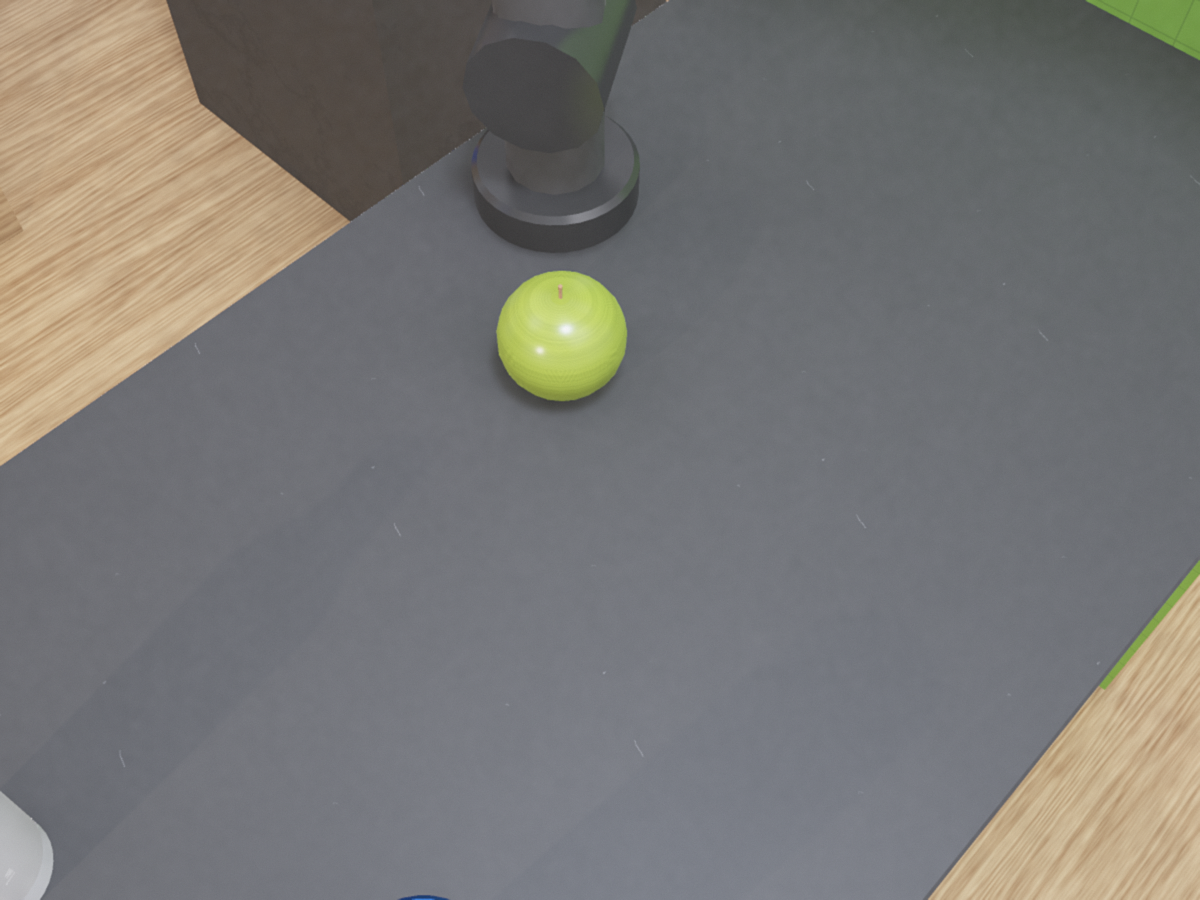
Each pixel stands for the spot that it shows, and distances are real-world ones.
Estimate the distance that separates the spot at pixel <547, 74> and the spot at pixel <608, 206>. -> 12.2 cm
How far is the spot at pixel <631, 48> from where the picture was taken? -> 100.8 cm
Can you tell how far the spot at pixel <369, 48> is from the camera? -> 163.9 cm
What distance separates the spot at pixel <631, 48> from the spot at pixel <616, 185>? -> 18.3 cm
If I'm looking through this camera, how far away is the spot at pixel <230, 762>? -> 69.6 cm
